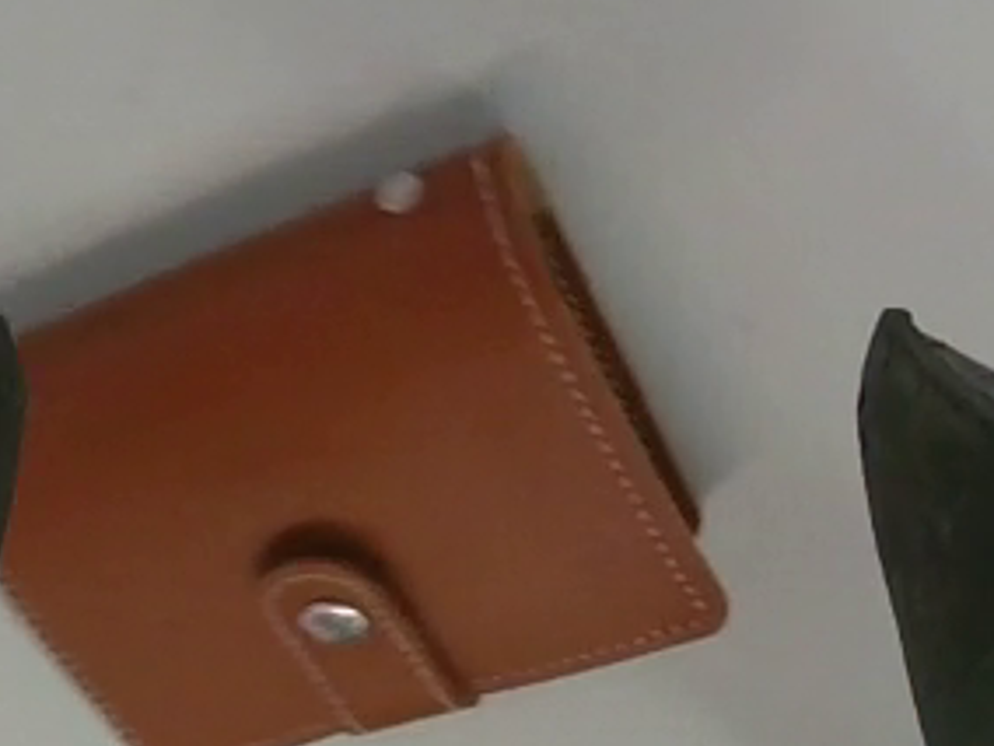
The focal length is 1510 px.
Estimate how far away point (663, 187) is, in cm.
21.1
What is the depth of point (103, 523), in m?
0.23
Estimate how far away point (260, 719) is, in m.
0.24
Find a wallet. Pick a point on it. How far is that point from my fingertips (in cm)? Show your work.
Where the fingertips would meet: at (433, 368), depth ≈ 14.9 cm
Wallet: at (348, 530), depth ≈ 21.7 cm
Forward = object depth − fingertip depth = 21.7 − 14.9 = 6.8 cm
Right of the fingertips ≈ -1.3 cm
Down from the fingertips ≈ 3.1 cm
Straight-line distance = √(forward² + right² + down²) = √(6.8² + (-1.3)² + 3.1²) = 7.6 cm
